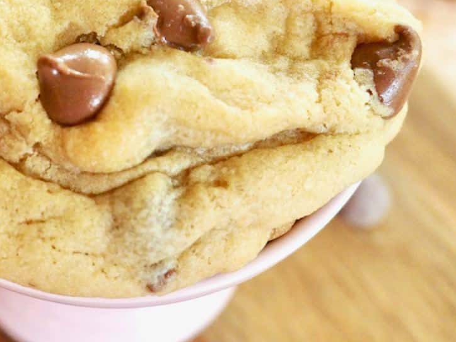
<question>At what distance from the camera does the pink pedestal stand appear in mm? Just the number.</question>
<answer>258</answer>
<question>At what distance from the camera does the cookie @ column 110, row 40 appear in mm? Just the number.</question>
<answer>232</answer>
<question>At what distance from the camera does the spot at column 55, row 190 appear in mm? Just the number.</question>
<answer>230</answer>
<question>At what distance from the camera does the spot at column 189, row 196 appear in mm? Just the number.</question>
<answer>229</answer>
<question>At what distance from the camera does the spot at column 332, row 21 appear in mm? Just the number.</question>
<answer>235</answer>
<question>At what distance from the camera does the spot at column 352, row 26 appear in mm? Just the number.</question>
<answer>235</answer>
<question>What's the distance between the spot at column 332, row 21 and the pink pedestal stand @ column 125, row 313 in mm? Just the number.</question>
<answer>60</answer>
